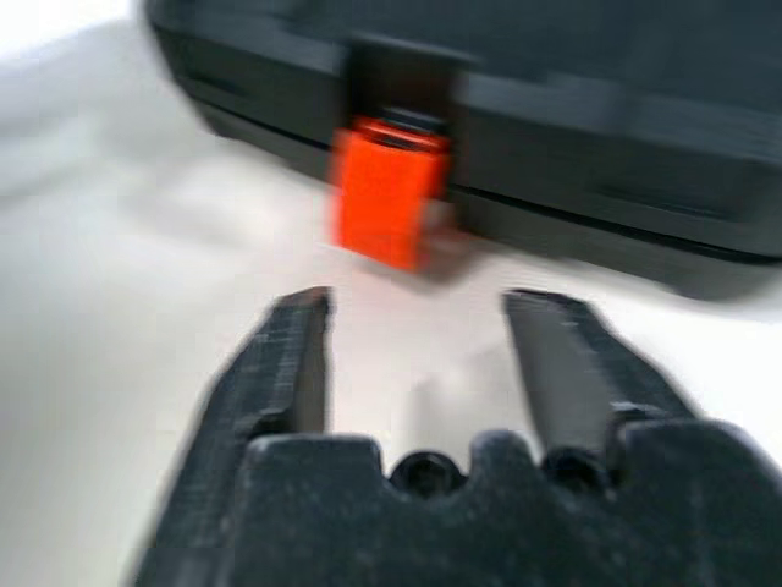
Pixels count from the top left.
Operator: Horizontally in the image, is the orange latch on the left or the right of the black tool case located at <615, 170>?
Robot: left
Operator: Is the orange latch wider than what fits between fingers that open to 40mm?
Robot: no
